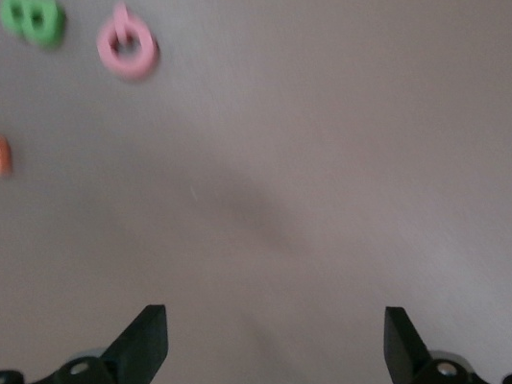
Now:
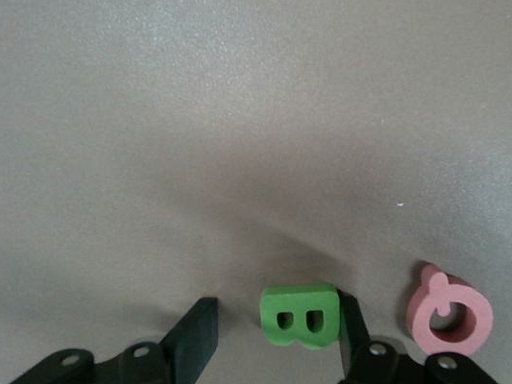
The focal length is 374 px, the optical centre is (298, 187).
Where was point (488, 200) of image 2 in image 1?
out of view
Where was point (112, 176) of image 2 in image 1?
out of view
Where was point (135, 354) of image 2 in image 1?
on the gripper
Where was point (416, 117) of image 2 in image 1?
out of view
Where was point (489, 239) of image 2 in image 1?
[169, 6]
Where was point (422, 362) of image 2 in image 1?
on the gripper
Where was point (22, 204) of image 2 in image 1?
out of view
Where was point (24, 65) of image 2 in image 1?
out of view
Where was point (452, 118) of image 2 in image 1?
out of view
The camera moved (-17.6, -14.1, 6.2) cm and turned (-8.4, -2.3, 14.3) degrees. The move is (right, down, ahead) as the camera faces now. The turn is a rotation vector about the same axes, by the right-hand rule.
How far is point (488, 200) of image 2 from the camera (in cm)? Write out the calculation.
In image 1: out of view, so can't triangulate
Depth by eye ≈ 14.7 cm
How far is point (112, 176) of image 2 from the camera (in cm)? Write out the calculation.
In image 1: out of view, so can't triangulate
Depth by eye ≈ 14.1 cm
